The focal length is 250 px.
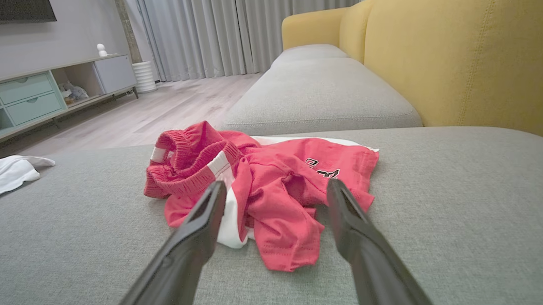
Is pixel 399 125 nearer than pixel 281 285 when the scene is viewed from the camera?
No

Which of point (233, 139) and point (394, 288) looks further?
point (233, 139)

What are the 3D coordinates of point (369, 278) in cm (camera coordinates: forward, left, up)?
(6.5, -2.7, -3.4)

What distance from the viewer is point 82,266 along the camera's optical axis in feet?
0.720

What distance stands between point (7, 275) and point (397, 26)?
1.137 metres

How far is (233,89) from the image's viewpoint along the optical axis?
282.1 cm

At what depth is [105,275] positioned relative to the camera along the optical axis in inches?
8.20

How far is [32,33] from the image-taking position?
7.074 ft

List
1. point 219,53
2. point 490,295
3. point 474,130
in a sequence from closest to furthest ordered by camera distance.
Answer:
point 490,295 → point 474,130 → point 219,53

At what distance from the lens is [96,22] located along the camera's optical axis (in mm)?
2852

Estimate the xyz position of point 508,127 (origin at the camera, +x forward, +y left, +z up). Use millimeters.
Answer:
(522, -516, 56)

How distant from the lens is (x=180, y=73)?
3.879 metres

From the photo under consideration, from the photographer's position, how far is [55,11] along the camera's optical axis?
2.363 m

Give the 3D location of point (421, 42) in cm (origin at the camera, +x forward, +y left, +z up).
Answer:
(70.1, -42.1, 31.0)

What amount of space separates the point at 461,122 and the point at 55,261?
73.8 cm

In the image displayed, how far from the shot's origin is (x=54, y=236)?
0.852 ft

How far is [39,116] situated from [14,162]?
200.2 centimetres

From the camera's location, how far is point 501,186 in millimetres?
258

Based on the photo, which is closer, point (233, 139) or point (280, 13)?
point (233, 139)

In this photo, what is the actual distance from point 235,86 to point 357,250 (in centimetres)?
304.3

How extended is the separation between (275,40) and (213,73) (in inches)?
40.65

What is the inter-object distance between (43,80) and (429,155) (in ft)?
8.472

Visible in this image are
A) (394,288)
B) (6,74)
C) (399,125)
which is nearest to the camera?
(394,288)
